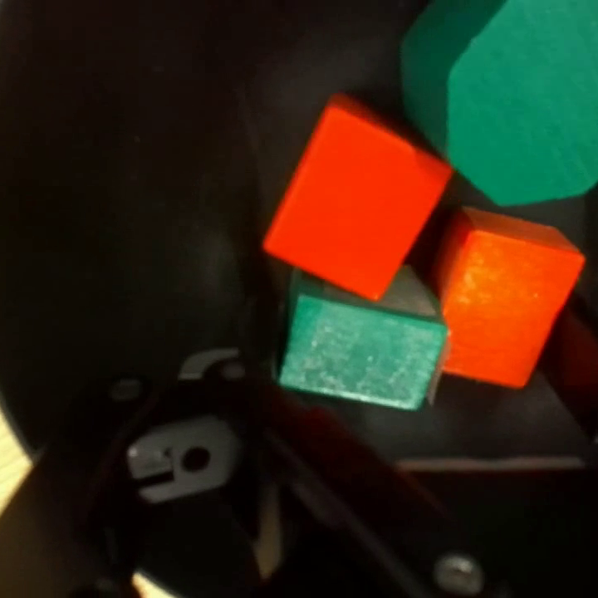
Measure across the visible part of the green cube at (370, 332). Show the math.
Actual size ~ 3.2 cm
Edge pixels: (291, 322), (445, 343)
Apparent size = sqrt((445 - 291)**2 + (343 - 322)**2) = 155 px
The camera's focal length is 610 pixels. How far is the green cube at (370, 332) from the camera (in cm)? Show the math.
Distance = focal length * actual size / apparent size = 610 * 3.2 / 155 = 12.6 cm
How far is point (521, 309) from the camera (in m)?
0.138
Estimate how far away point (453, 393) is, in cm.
16.7
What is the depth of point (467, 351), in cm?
14.2
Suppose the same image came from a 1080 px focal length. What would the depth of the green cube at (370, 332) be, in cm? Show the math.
Distance = focal length * actual size / apparent size = 1080 * 3.2 / 155 = 22.3 cm
